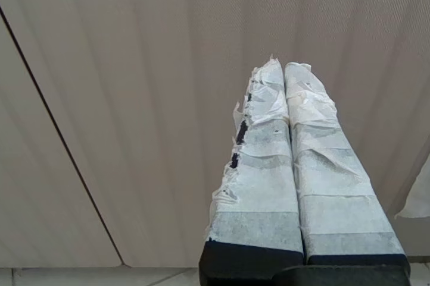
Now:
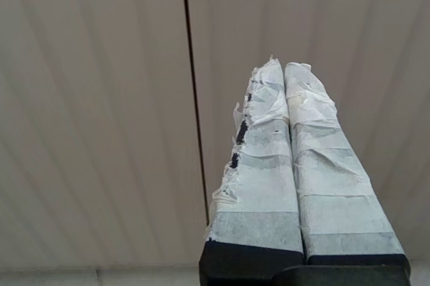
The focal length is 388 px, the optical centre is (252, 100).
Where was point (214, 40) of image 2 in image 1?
[24, 28]
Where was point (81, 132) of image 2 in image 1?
out of view
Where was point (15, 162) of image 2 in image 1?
out of view
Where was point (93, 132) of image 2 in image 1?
out of view
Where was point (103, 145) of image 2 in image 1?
out of view
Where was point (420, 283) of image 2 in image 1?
out of view
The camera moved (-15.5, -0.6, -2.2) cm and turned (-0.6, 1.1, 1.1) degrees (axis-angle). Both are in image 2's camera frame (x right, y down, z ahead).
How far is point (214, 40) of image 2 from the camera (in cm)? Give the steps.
In image 1: (24, 28)
Lens distortion: small
Corrected for the turn = (24, 28) rotated by (0.6, -1.1, -1.1) degrees = (12, 27)
Disparity in x = 12 − 214 = -202 px
Pixels from centre = 12 − 252 = -240 px
Depth = (focal length × move right − pixels from centre × move ahead) / disparity = (388 × (-15.5) − (-240) × (-2.2)) / (-202) = (-6014 − 528) / (-202) = -6542 / (-202) = 32.4 cm
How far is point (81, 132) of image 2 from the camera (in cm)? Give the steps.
In image 1: out of view, so can't triangulate
Estimated depth ≈ 38.5 cm
